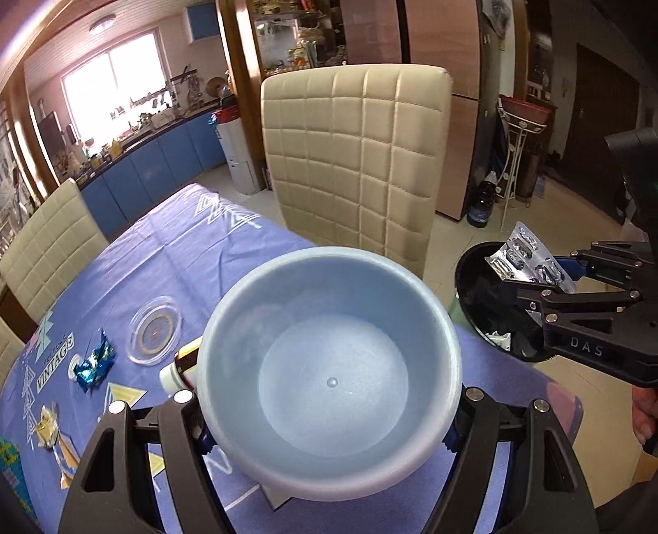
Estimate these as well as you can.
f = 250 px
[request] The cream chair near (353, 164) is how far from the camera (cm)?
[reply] 39.7 centimetres
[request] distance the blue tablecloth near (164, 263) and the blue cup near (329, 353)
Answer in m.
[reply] 0.339 metres
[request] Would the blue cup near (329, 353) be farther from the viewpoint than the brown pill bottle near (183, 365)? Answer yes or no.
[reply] No
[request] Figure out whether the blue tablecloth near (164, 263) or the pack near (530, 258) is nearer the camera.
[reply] The pack
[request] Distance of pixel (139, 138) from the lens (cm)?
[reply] 205.1 centimetres
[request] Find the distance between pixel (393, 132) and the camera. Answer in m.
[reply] 0.303 metres
